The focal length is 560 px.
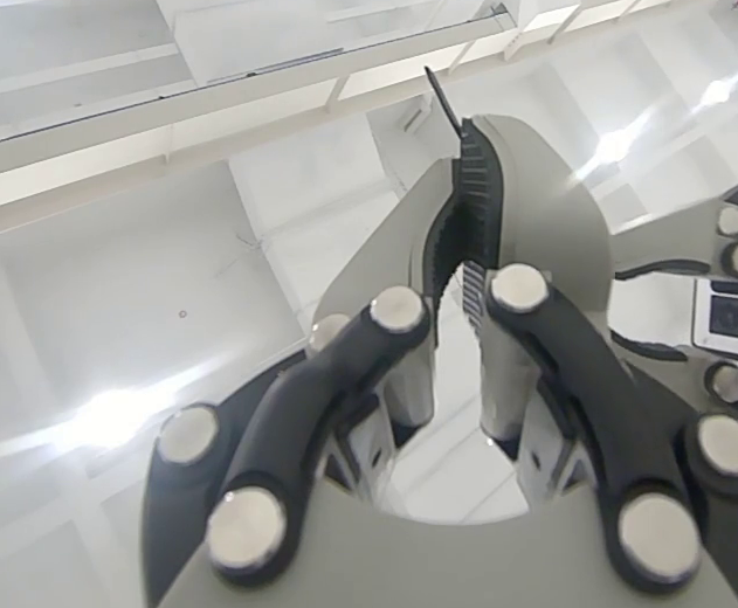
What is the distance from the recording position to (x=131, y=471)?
15.514ft

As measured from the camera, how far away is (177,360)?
4.876 meters

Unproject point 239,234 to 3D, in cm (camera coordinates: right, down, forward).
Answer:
(-112.2, -63.2, 512.8)

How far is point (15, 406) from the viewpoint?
4.538 m

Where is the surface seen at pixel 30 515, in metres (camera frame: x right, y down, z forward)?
(-2.346, 1.450, 4.518)

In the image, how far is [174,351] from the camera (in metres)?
4.877

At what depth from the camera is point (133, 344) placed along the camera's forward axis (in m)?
4.799

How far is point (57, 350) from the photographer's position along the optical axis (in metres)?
4.641

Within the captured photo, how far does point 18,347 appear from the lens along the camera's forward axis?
457.0 centimetres

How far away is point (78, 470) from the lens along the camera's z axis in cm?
462.5

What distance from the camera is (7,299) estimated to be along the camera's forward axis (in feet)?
15.017
